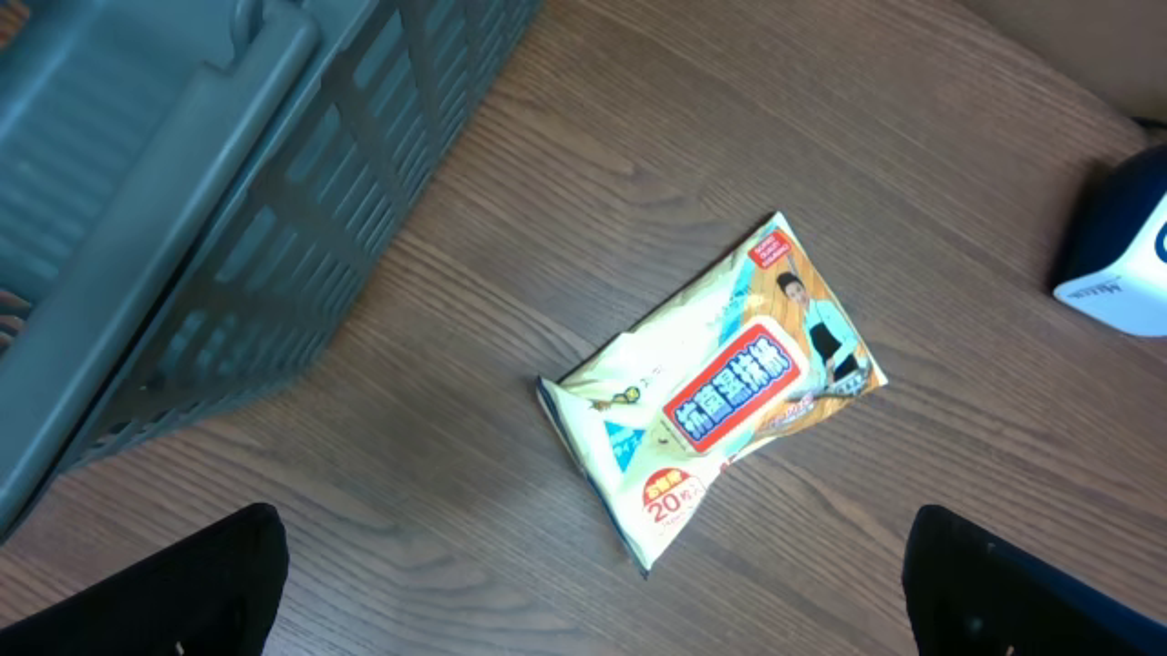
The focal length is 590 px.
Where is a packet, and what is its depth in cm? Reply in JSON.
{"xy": [743, 363], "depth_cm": 36.7}
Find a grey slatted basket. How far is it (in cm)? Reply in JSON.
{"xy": [216, 166], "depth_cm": 13.1}
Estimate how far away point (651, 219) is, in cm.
40.8
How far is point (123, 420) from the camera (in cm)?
15.9
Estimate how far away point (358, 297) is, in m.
0.380
